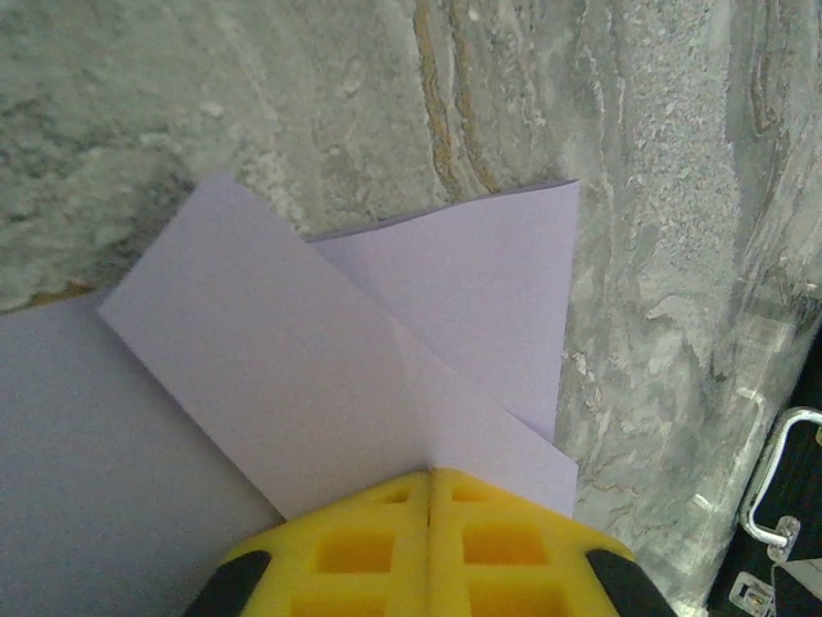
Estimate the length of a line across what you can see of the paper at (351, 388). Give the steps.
True size ≈ 3.0 cm
Opposite edges: (263, 494), (404, 327)
Size in the image = √((404 - 263)² + (494 - 327)²) = 219 px
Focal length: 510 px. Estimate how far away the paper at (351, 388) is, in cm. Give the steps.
Distance = focal length · true size / size in the image = 510 · 3.0 / 219 = 7.0 cm
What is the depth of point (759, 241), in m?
0.200
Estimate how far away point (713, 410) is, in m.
0.231
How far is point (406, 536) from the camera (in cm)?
6.7
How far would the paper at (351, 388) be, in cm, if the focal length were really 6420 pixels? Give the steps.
Distance = focal length · true size / size in the image = 6420 · 3.0 / 219 = 87.9 cm
